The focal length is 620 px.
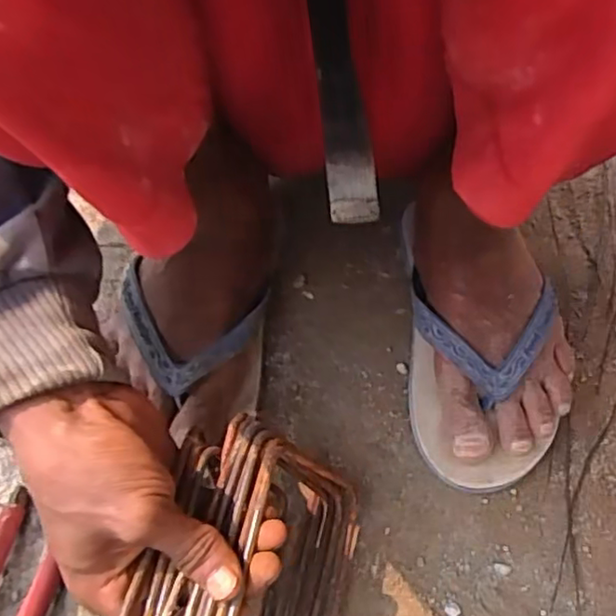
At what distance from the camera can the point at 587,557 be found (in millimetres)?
357

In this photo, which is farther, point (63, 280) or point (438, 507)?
point (438, 507)

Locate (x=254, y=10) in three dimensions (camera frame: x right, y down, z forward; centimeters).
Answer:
(-1.9, -12.1, 29.3)

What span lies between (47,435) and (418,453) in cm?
23.2

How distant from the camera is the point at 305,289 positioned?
0.498m

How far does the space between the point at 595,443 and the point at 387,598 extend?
179 millimetres

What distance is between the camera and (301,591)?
1.182ft

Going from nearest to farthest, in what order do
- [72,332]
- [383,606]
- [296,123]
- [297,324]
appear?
1. [72,332]
2. [383,606]
3. [296,123]
4. [297,324]

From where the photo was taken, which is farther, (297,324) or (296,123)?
(297,324)

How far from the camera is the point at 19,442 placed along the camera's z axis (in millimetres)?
277

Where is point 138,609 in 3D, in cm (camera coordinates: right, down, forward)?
(-7.7, 13.9, 27.8)

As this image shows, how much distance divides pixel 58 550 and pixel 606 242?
447 millimetres

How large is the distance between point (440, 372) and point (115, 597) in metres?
0.233

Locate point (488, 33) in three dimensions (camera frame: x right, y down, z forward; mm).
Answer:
(59, -86, 210)

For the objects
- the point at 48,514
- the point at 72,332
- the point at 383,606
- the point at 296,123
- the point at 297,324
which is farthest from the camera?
the point at 297,324

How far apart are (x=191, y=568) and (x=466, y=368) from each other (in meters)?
0.209

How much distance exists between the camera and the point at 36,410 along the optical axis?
28.1cm

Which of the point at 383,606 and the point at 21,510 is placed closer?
the point at 383,606

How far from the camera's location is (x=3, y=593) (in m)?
0.391

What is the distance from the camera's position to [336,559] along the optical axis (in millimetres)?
368

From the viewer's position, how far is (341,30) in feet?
0.942

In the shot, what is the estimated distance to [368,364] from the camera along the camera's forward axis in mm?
454

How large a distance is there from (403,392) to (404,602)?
5.72 inches
